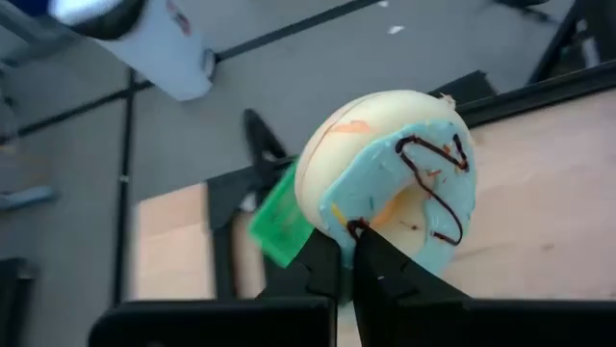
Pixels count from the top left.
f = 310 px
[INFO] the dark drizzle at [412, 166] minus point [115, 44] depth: -1.046 m
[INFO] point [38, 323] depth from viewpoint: 1.382 m
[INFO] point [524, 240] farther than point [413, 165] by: 0.171 m
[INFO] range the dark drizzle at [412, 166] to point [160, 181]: 1.538 m
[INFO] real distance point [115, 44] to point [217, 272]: 1.188 m
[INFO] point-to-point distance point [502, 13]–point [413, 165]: 1.524 m
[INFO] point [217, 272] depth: 0.322 m
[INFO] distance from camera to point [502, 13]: 1.253 m
